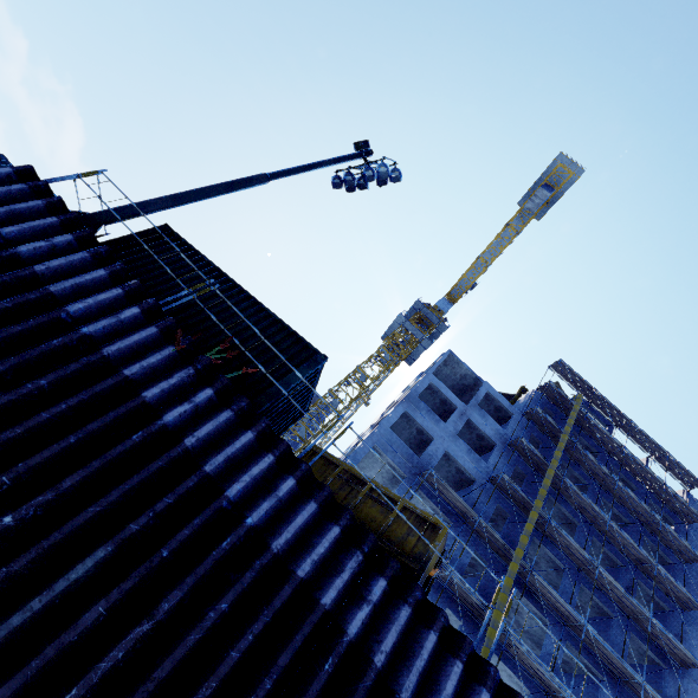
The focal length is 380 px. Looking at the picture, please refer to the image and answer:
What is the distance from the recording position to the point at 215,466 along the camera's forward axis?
222 inches

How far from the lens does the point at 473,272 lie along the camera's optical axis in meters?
53.5

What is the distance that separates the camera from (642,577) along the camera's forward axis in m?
27.6

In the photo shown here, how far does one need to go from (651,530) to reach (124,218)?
131 ft

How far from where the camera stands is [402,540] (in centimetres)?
734

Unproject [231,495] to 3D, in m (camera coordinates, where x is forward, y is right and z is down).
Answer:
(5.49, -1.72, 2.14)

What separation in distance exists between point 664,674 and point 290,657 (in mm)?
33086

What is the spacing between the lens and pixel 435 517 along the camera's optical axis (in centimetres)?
763

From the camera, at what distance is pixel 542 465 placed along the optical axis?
28.5 meters

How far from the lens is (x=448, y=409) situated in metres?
31.4

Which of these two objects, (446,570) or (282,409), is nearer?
(282,409)

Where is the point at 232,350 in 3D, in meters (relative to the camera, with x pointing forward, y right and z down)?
(8.28, -2.57, 0.05)

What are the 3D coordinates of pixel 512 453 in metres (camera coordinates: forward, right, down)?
(27.10, 11.64, 7.49)

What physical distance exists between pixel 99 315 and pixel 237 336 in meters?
2.78

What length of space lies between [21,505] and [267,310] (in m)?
5.91

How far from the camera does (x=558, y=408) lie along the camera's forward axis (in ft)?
112

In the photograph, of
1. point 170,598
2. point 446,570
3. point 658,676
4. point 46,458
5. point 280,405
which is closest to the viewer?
point 170,598

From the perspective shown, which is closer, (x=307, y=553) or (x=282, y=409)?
(x=307, y=553)

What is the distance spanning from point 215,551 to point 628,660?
118 ft

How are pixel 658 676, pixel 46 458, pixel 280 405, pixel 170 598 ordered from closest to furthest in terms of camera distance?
pixel 170 598 < pixel 46 458 < pixel 280 405 < pixel 658 676

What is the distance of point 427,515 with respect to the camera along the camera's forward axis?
25.2 feet

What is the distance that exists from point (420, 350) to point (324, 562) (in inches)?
1770

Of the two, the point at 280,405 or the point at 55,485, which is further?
the point at 280,405
